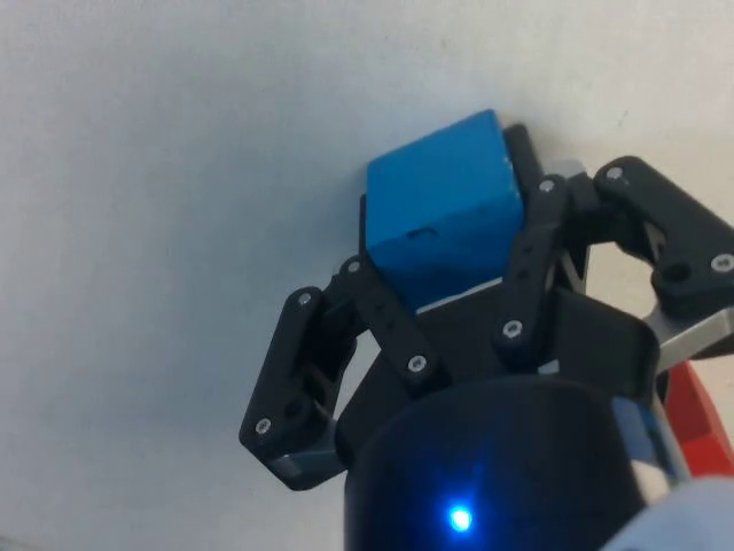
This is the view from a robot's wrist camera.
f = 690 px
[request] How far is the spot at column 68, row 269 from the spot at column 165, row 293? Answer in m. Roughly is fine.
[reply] 0.04 m.
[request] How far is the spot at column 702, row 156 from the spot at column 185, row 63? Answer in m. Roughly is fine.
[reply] 0.18 m.
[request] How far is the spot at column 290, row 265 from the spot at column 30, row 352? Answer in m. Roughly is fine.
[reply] 0.14 m.
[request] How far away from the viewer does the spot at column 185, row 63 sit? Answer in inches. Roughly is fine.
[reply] 9 in.
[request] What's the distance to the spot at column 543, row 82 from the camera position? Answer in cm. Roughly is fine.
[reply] 23 cm.
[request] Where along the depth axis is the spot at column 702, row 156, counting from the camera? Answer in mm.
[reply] 246 mm.
